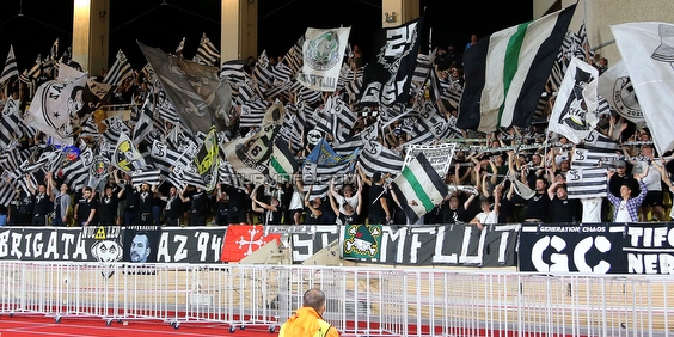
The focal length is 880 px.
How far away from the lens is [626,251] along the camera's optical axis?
1368 centimetres

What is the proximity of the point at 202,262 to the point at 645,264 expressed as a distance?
27.6ft

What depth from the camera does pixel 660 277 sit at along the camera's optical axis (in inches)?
436

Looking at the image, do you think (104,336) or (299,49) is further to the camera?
(299,49)

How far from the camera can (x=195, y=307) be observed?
51.7ft

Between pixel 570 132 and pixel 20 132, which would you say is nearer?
pixel 570 132

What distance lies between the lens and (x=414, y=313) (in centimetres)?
1373

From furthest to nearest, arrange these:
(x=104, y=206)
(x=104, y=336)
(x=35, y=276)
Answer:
(x=104, y=206) → (x=35, y=276) → (x=104, y=336)

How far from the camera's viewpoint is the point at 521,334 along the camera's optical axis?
39.3ft

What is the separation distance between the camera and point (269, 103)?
71.4 ft

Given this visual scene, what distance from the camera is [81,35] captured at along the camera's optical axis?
29633mm

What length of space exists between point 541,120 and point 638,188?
12.5ft

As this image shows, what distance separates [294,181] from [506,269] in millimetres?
5686

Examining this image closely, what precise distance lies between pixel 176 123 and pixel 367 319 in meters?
10.3

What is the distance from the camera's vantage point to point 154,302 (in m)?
16.1

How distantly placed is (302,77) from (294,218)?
3.63 m

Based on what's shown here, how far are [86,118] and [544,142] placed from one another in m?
13.0

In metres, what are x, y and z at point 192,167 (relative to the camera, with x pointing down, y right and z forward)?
(-0.01, -3.35, 20.32)

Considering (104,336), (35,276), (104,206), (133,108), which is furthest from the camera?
(133,108)

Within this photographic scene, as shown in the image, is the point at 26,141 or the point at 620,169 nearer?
the point at 620,169

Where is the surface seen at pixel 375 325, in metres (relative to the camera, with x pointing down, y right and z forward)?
(2.61, 0.64, 14.67)

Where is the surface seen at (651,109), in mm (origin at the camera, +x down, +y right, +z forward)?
(-949, 5049, 14529)

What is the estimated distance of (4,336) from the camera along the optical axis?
1399 centimetres
